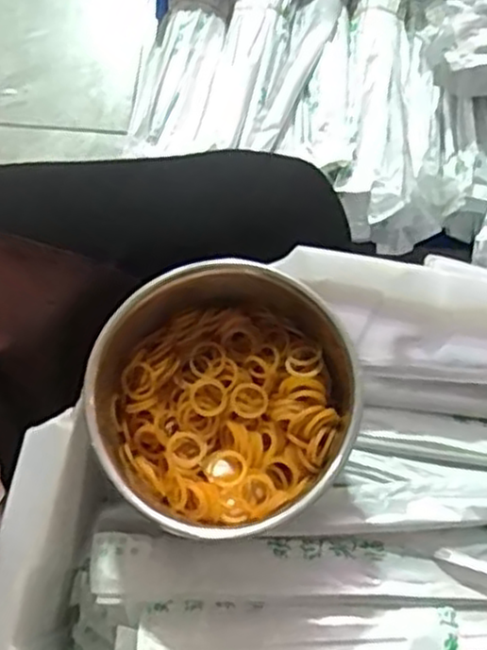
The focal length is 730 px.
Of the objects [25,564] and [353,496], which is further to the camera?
[353,496]

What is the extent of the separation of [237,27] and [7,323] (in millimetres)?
383

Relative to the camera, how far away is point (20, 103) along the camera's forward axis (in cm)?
89.1

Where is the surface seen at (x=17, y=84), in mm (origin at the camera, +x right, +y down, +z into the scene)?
(-289, -308, 911)

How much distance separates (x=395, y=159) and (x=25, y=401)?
345 millimetres

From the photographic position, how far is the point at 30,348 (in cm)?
36.7

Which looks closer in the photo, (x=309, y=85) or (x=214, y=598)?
(x=214, y=598)

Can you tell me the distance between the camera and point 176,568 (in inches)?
15.54

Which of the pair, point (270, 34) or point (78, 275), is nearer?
point (78, 275)

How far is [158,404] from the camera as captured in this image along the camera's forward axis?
0.395 m

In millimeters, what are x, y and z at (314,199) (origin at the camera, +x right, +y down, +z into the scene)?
(43, -76, 439)

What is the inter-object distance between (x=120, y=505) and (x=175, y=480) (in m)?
0.069

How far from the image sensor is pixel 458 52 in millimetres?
549

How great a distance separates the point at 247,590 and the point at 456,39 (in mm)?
422

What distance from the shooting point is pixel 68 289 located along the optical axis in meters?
0.373

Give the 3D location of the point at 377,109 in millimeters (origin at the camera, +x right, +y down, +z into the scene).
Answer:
(109, -175, 586)

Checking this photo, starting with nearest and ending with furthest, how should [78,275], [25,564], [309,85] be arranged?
[25,564] → [78,275] → [309,85]

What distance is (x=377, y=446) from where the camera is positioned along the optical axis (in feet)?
1.385

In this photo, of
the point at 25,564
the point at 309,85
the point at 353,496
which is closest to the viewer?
the point at 25,564

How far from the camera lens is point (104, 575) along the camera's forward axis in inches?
15.37

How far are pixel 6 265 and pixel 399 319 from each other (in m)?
0.212

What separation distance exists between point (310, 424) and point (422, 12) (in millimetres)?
415

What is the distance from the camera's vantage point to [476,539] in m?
0.399
